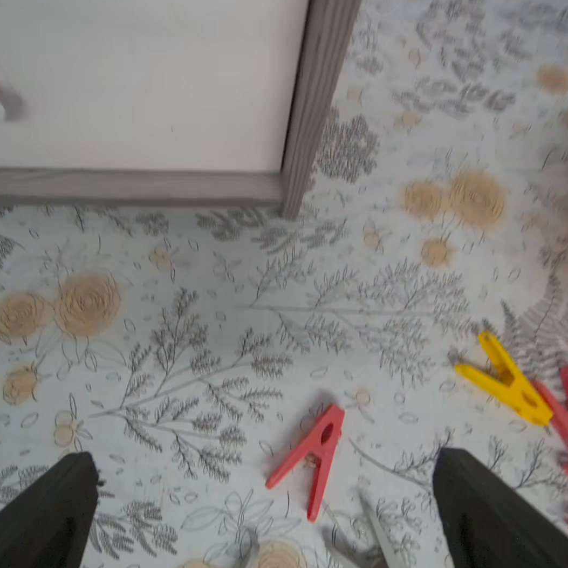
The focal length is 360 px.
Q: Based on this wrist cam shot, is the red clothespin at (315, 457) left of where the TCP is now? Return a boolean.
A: false
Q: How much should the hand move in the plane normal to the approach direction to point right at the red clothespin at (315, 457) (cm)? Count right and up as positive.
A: [3.3, -9.4]
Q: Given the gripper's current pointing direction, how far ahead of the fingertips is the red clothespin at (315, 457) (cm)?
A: 7.0
